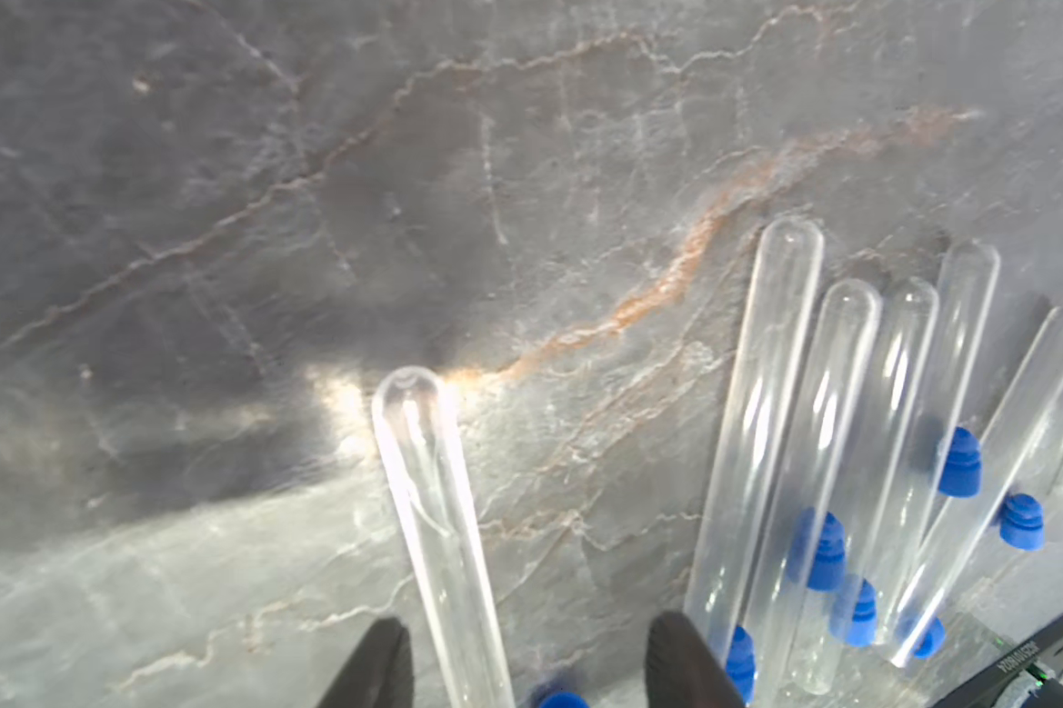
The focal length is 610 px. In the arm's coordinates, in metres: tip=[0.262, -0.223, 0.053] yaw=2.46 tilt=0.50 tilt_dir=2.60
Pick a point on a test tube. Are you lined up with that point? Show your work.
Test tube: pixel (416, 403)
Spot straight below the gripper: (433, 510)
Gap right in the image ≈ -0.003 m
Gap up in the image ≈ 0.024 m
Image right, in the arm's axes = (cos(yaw), sin(yaw)) = (cos(2.46), sin(2.46)) = (-0.777, 0.630)
Image up, in the arm's axes = (-sin(yaw), cos(yaw)) = (-0.630, -0.777)
Move = gap right × image right + gap up × image up = -0.003 × (-0.777, 0.630) + 0.024 × (-0.630, -0.777) = (-0.013, -0.021) m
Target = tip + move = (0.262, -0.223) + (-0.013, -0.021) = (0.249, -0.244) m
Distance to move = √((-0.013)² + (-0.021)²) = 0.025 m
Lined up (within 0.02 m)? 0.025 ≥ 0.02, so no
